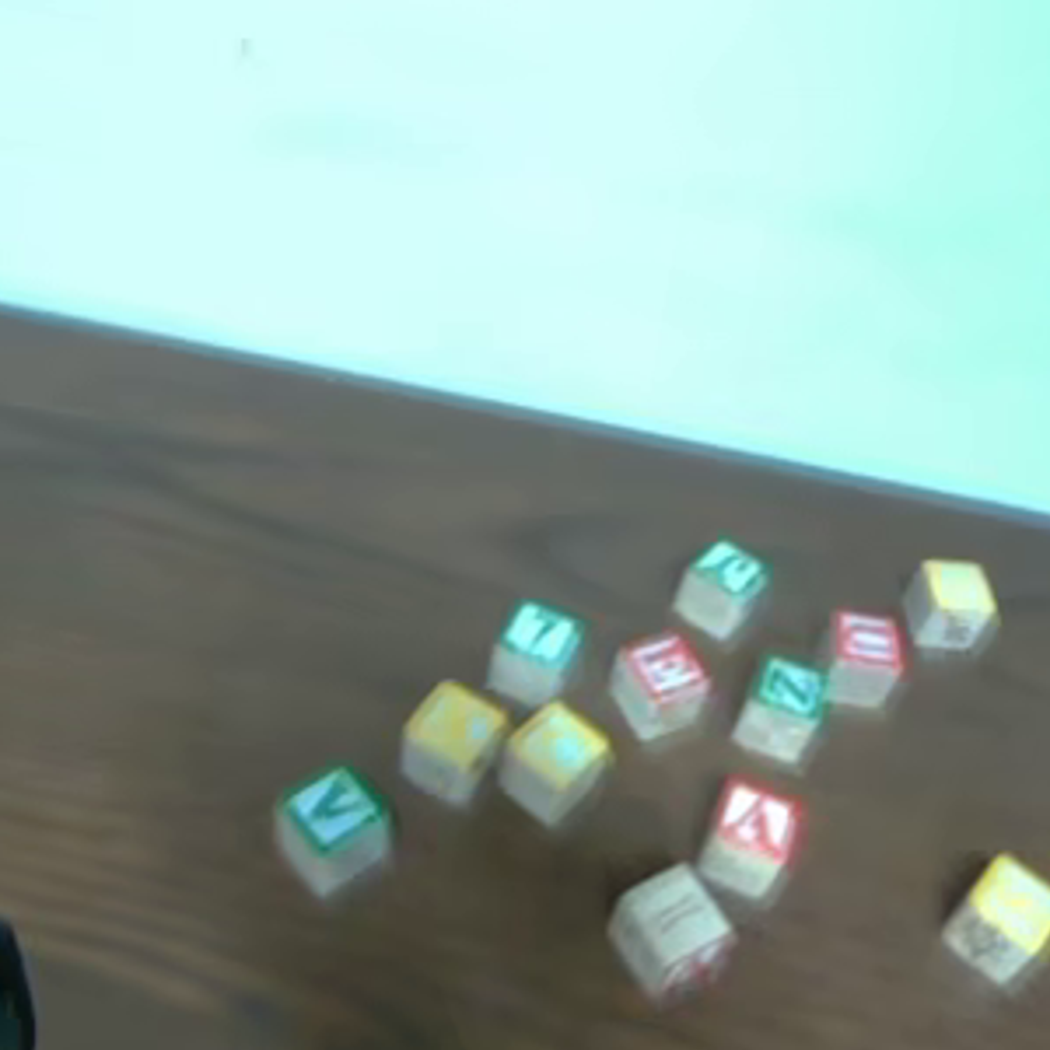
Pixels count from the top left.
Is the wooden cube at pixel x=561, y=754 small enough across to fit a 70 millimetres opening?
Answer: Yes.
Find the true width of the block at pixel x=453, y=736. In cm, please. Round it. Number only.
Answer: 4
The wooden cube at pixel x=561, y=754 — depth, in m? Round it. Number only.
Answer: 0.44
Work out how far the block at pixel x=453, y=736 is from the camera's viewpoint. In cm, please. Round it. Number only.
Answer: 44
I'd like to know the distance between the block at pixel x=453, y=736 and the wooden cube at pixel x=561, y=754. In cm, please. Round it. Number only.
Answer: 4
